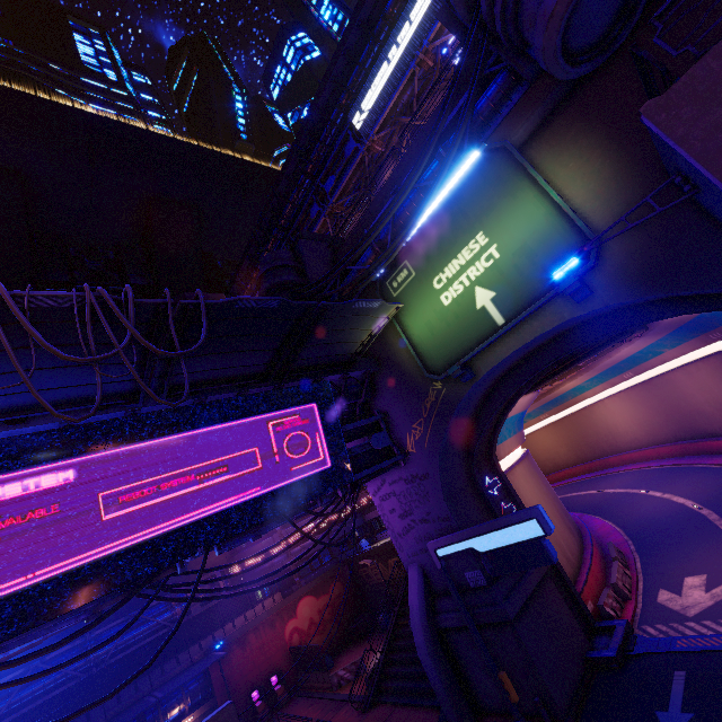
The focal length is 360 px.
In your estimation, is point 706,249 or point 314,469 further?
point 314,469

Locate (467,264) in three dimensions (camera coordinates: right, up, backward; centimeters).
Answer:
(406, 367, -1374)

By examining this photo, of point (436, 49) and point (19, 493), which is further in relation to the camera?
point (436, 49)

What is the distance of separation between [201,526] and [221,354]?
17.1ft

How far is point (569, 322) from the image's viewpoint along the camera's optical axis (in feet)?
40.7

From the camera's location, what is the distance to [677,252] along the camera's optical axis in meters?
9.97

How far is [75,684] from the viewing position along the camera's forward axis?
73.6ft

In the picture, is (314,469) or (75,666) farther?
(75,666)

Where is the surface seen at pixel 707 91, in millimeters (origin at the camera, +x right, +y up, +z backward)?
(5552, 4306, -5777)

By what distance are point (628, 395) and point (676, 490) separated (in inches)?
495

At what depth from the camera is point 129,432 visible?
33.7 feet

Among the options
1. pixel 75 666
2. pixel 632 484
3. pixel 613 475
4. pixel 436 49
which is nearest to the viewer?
pixel 75 666

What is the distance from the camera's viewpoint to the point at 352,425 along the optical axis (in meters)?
16.7

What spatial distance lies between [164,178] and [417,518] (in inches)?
2765

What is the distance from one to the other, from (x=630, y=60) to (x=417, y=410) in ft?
44.9

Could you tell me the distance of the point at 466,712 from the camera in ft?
49.3

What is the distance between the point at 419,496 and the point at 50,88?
97127 millimetres

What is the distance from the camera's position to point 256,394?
13.2 m

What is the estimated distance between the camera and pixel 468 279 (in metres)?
13.8

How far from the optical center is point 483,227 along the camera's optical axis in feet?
43.2

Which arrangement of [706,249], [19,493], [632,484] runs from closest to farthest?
[19,493]
[706,249]
[632,484]

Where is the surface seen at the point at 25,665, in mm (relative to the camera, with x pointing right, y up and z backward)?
(-31813, -28819, -34219)

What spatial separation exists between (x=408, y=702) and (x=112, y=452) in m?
19.9
